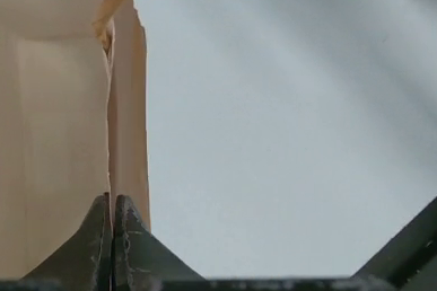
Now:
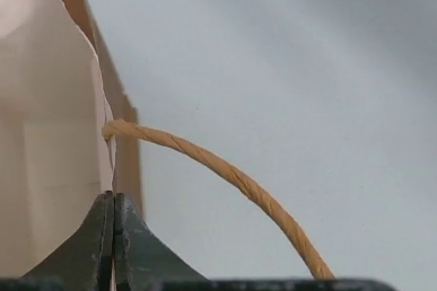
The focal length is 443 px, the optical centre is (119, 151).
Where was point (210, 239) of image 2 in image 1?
[185, 183]
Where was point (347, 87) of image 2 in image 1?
[299, 65]
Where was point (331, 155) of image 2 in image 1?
[284, 118]
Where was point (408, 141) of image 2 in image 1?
[343, 111]
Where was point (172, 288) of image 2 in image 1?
on the gripper
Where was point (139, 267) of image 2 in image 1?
on the gripper
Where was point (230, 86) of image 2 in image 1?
[207, 58]
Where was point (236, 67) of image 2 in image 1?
[212, 43]
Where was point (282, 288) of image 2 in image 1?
on the gripper
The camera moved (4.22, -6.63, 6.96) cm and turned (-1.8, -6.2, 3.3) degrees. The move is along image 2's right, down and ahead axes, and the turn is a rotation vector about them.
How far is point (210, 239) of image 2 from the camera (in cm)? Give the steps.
Same point in image 1: (185, 183)
Lens distortion: small
With the camera's turn undone = (185, 183) rotated by (1.8, 6.2, -3.3) degrees = (236, 164)
Parallax in y = 164 − 239 = -75 px
Pixels from centre = 164 − 151 = 13 px
Depth = (focal length × move down − pixels from centre × move ahead) / parallax = (443 × (-6.63) − 13 × 6.96) / (-75) = (-2937.09 − 90.48) / (-75) = -3027.57 / (-75) = 40.4 cm
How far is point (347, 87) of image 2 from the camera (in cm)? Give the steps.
Same point in image 1: (299, 65)
Lens distortion: small
With the camera's turn undone = (299, 65) rotated by (1.8, 6.2, -3.3) degrees = (353, 33)
Parallax in y = 33 − 87 = -54 px
Pixels from centre = 33 − 151 = -118 px
Depth = (focal length × move down − pixels from centre × move ahead) / parallax = (443 × (-6.63) − (-118) × 6.96) / (-54) = (-2937.09 − (-821.28)) / (-54) = -2115.81 / (-54) = 39.2 cm
